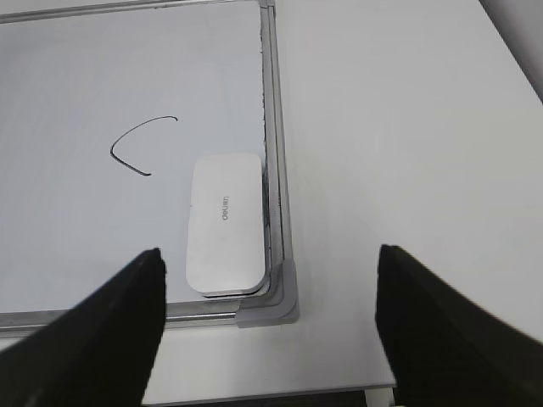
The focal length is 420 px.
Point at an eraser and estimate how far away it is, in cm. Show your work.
Position in the image: (225, 221)
Opposite edges: (188, 225), (264, 225)
Apparent size = 264 − 188 = 76 px
True size ≈ 6.1 cm
Distance = focal length × true size / apparent size = 420 × 6.1 / 76 = 33.7 cm
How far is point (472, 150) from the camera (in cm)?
39.9
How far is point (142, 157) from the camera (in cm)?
42.0
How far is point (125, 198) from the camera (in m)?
0.392
